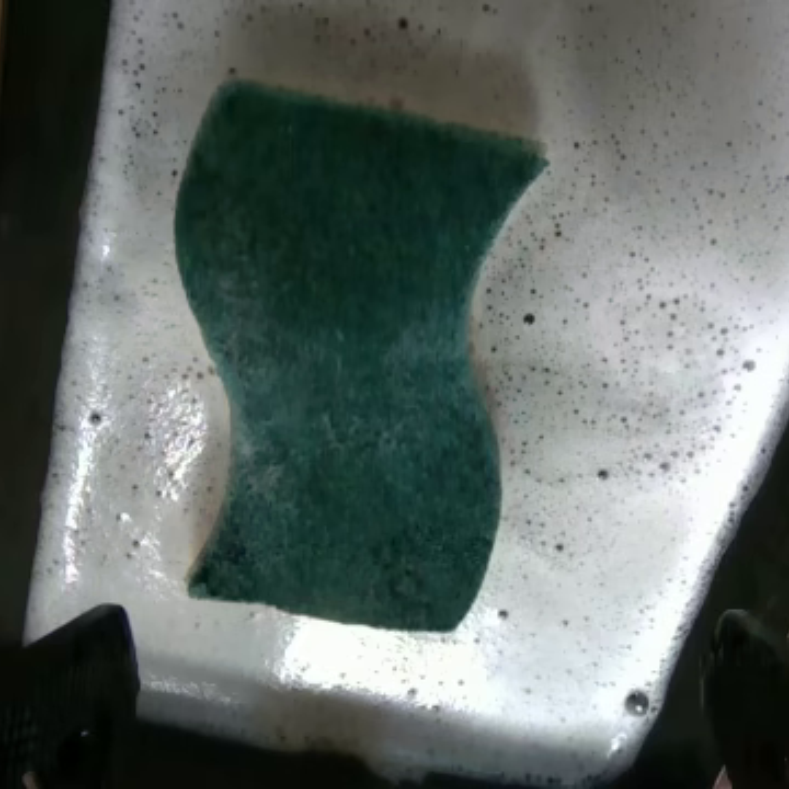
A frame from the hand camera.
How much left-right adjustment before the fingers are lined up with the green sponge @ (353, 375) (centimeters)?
1.6 centimeters to the left
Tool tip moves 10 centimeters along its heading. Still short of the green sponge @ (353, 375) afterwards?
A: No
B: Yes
A: No
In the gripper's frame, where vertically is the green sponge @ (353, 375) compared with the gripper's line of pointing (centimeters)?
0.2 centimeters up
